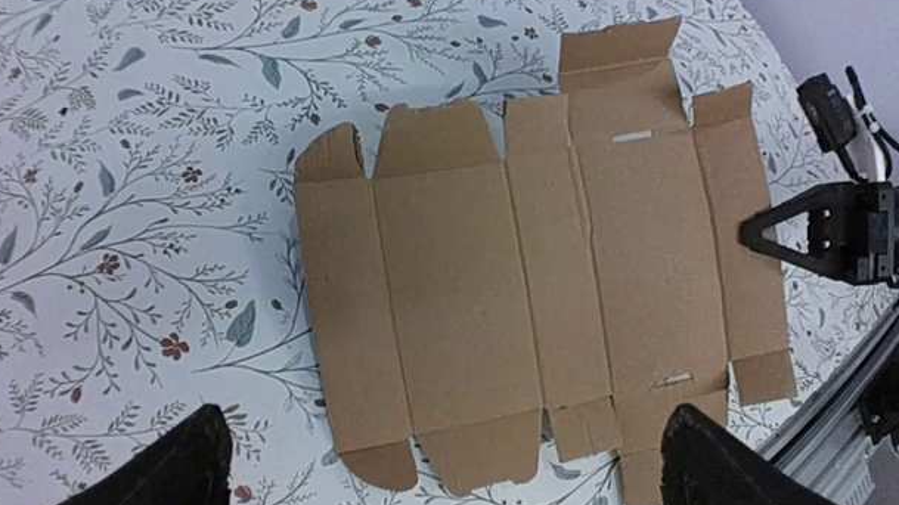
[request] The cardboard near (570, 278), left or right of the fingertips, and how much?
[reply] Probably 7.9 centimetres to the right.
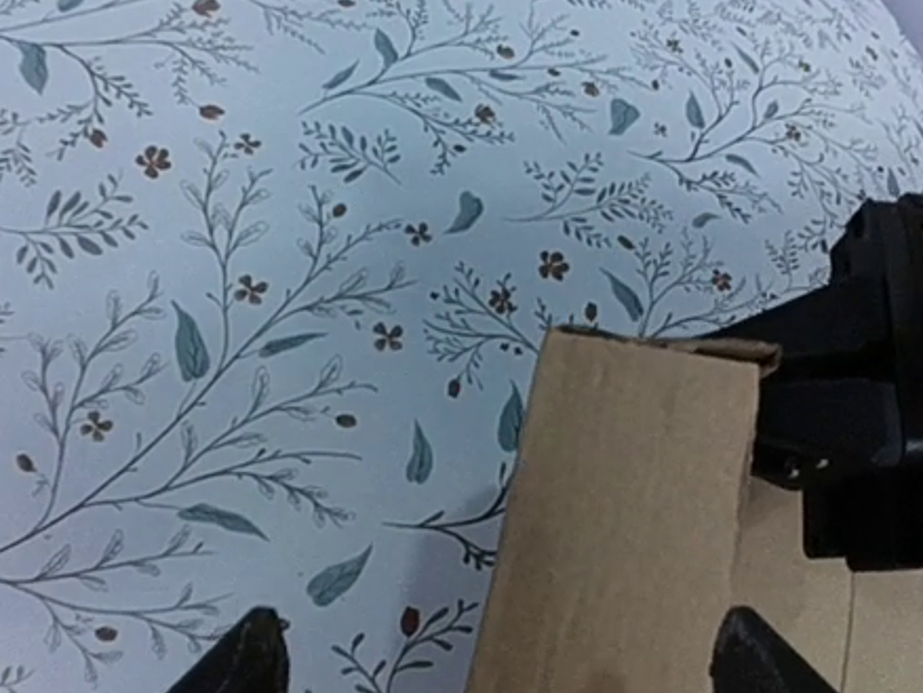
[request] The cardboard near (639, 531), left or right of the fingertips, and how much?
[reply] Probably 2.8 centimetres to the right.
